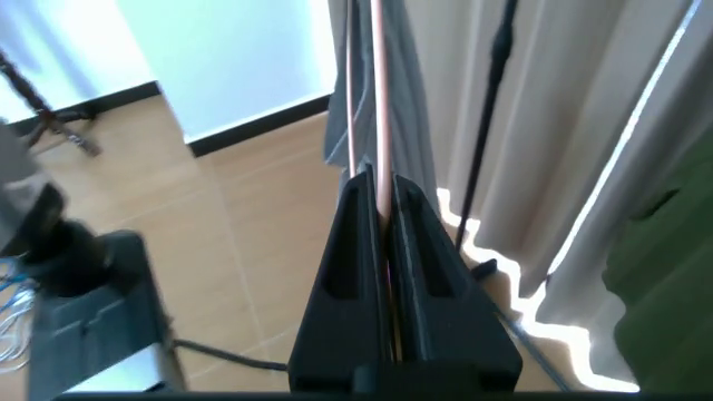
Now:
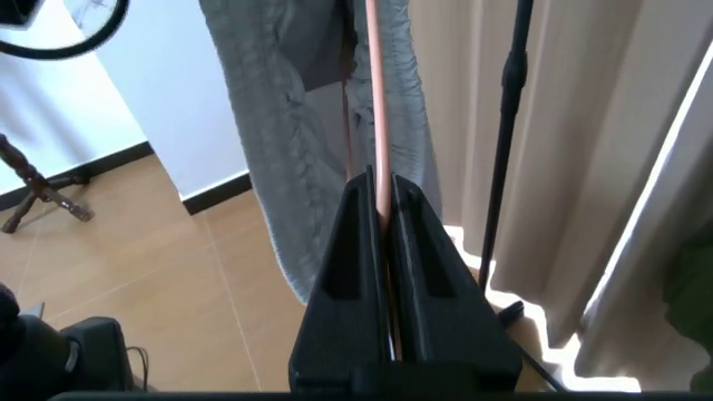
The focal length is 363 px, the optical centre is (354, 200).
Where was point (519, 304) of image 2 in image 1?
[494, 261]
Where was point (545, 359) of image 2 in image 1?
[512, 308]
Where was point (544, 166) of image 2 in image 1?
[529, 133]
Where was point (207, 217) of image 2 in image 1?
[212, 161]
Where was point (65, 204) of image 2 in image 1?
[73, 138]
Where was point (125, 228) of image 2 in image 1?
[132, 166]
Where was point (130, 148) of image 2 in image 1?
[138, 87]
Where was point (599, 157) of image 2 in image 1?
[577, 128]
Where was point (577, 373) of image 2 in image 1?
[537, 319]
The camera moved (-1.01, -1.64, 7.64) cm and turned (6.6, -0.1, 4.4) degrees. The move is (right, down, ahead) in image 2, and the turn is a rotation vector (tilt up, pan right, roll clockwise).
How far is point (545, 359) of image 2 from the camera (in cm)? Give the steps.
Same point in image 1: (512, 308)
Lens distortion: small
Without the rotation = (512, 308) rotated by (-6.6, 0.1, -4.4) degrees = (529, 342)
Disparity in y = 342 − 359 = -17 px
Pixels from centre = 342 − 200 = 142 px
Depth = (focal length × move down − pixels from centre × move ahead) / disparity = (363 × (-1.64) − 142 × 7.64) / (-17) = (-595.32 − 1084.88) / (-17) = -1680.2 / (-17) = 98.8 cm
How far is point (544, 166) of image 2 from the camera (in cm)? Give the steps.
Same point in image 1: (529, 133)
Lens distortion: small
Without the rotation = (529, 133) rotated by (-6.6, 0.1, -4.4) degrees = (523, 162)
Disparity in x = 523 − 544 = -21 px
Pixels from centre = 523 − 354 = 169 px
Depth = (focal length × move right − pixels from centre × move ahead) / disparity = (363 × (-1.01) − 169 × 7.64) / (-21) = (-366.63 − 1291.16) / (-21) = -1657.79 / (-21) = 78.9 cm
